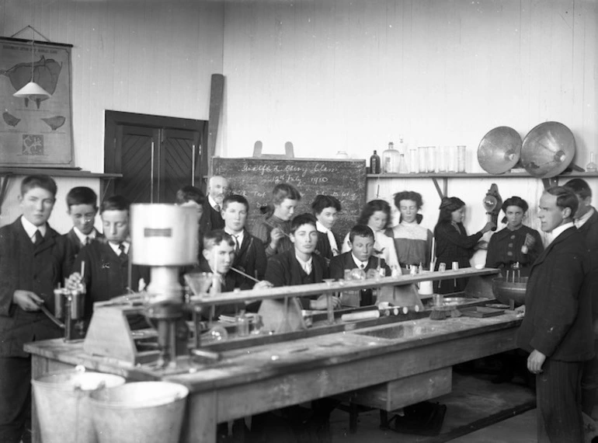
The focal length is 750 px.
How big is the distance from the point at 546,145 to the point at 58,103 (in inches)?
186

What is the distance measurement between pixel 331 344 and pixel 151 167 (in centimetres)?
505

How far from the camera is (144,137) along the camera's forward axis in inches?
327

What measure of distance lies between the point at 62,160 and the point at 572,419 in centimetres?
535

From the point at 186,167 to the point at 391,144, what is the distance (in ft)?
7.88

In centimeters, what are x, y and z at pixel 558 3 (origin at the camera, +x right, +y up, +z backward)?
(244, 204, -707)

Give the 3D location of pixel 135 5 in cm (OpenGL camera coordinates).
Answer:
(-179, 236, -824)

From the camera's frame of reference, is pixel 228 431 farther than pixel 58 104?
No

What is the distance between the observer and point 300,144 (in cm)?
895

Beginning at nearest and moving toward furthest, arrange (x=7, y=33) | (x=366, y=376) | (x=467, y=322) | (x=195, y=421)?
(x=195, y=421), (x=366, y=376), (x=467, y=322), (x=7, y=33)

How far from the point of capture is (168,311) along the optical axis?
10.4 ft

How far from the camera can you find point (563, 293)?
403 centimetres

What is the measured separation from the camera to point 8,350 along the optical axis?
3939 mm

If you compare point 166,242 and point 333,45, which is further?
point 333,45

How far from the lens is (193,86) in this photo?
8914mm

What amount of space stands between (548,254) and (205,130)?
562 centimetres

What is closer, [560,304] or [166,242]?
[166,242]

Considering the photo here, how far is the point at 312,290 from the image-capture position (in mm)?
3971

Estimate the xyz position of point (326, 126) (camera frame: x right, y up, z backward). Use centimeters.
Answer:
(32, 111, -877)

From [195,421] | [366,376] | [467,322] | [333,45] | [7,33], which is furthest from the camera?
[333,45]

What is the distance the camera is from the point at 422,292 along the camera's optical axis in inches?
217

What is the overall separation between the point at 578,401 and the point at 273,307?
1.81 meters

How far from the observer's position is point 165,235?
3.15m
